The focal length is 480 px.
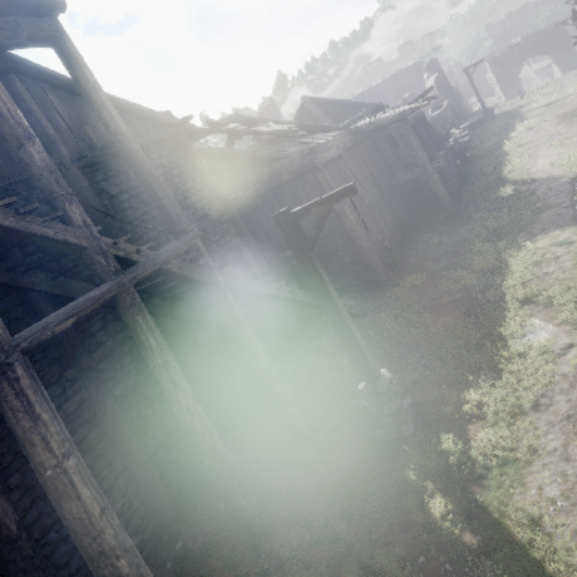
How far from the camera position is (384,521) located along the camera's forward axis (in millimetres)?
8022

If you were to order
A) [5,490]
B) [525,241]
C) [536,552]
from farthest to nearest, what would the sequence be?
[525,241] > [5,490] > [536,552]

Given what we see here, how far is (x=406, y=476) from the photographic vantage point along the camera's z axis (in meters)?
8.20

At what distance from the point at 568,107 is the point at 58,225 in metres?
29.7

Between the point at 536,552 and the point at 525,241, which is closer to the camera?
the point at 536,552

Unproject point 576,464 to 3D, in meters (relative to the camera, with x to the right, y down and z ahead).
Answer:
(3.75, 2.26, 7.22)

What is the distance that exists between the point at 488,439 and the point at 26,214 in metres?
8.17

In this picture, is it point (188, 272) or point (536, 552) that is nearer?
point (536, 552)

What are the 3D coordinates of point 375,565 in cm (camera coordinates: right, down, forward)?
(110, 367, 719)

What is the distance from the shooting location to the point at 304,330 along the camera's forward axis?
1605 centimetres

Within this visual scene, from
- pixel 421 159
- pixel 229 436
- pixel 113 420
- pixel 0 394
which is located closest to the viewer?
pixel 0 394

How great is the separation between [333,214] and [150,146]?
22.9ft

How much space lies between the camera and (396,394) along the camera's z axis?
937 cm

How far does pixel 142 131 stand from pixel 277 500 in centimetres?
995

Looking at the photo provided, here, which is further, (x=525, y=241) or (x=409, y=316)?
(x=525, y=241)

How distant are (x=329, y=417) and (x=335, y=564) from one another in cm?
394

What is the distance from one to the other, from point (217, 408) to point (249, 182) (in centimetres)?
919

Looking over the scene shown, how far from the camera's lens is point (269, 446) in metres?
11.1

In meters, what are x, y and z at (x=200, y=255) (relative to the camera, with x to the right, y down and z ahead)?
(-1.89, -0.74, 9.82)

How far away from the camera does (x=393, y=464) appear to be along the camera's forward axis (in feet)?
29.7

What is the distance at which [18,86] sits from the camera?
382 inches

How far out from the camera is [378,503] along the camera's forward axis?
8.34 meters

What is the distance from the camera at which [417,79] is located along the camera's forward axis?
5704 centimetres
